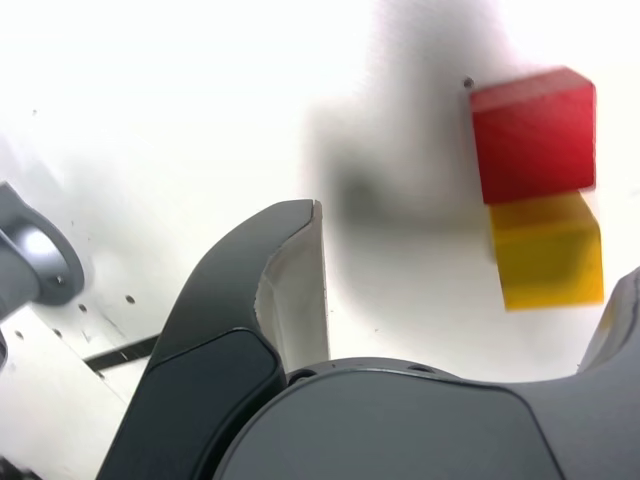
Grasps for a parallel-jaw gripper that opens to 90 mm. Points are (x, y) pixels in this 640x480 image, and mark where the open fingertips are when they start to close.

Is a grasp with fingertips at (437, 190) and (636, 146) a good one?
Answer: Yes

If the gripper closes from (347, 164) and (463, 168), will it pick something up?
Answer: No

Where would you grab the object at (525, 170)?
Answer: [[448, 146], [607, 111]]

